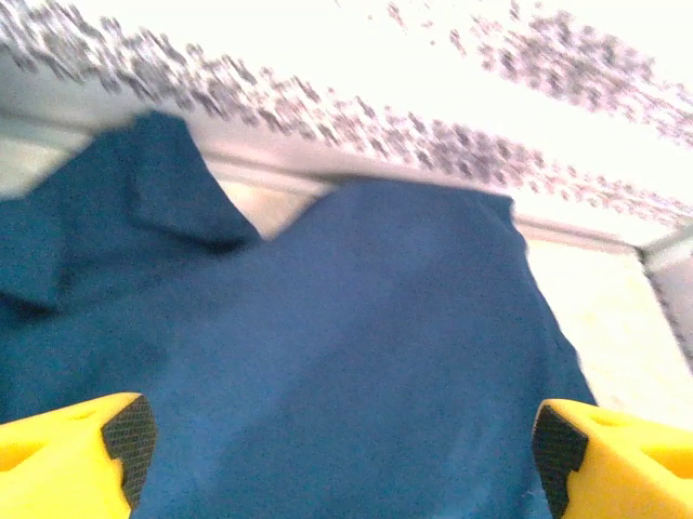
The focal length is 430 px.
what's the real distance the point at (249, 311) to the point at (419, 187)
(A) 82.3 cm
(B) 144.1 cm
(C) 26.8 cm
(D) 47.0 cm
(C) 26.8 cm
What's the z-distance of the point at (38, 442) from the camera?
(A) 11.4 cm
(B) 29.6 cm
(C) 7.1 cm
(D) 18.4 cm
(C) 7.1 cm
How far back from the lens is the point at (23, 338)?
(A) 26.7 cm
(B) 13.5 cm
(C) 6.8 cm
(A) 26.7 cm
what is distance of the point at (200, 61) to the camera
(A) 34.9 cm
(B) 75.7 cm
(A) 34.9 cm
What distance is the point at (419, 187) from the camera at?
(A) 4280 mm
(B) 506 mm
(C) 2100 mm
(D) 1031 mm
(B) 506 mm
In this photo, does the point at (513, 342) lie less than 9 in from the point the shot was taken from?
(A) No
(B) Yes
(A) No
